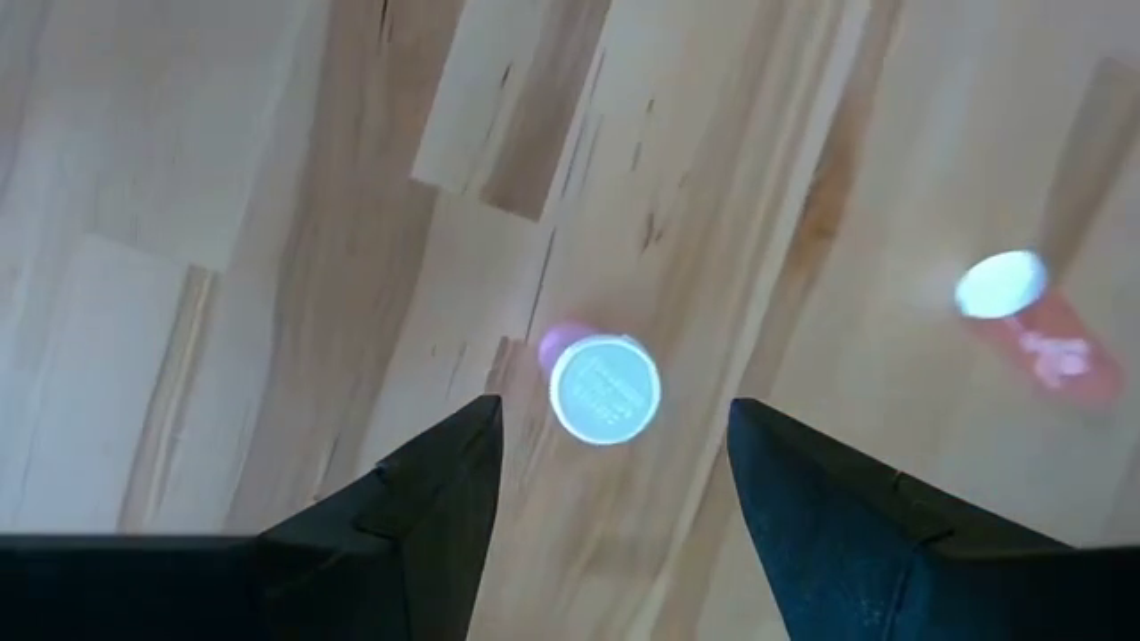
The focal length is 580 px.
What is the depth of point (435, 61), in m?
0.186
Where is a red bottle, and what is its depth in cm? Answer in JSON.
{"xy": [1037, 321], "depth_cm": 23.3}
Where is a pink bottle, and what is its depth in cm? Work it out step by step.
Position in the image: (602, 387)
Edge pixels: (549, 383), (659, 383)
Size in the image = 659 − 549 = 110 px
Actual size ≈ 2.7 cm
Depth = focal length × actual size ÷ size in the image = 580 × 2.7 ÷ 110 = 14.2 cm
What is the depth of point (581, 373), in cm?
13.8
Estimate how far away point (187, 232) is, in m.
0.182
